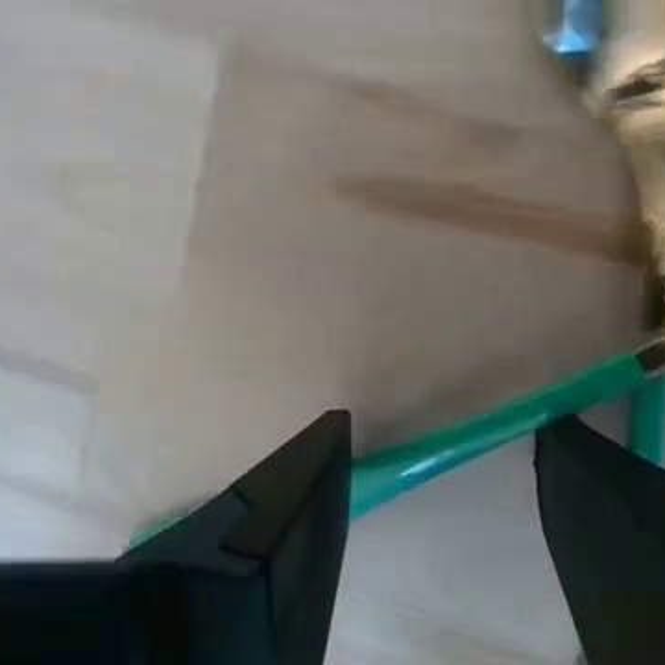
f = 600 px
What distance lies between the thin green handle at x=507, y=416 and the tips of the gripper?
Looks like 1.4 centimetres.
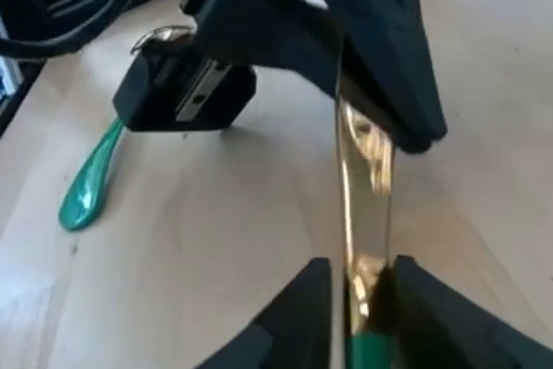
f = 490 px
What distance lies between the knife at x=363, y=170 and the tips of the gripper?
Looks like 4.5 centimetres.
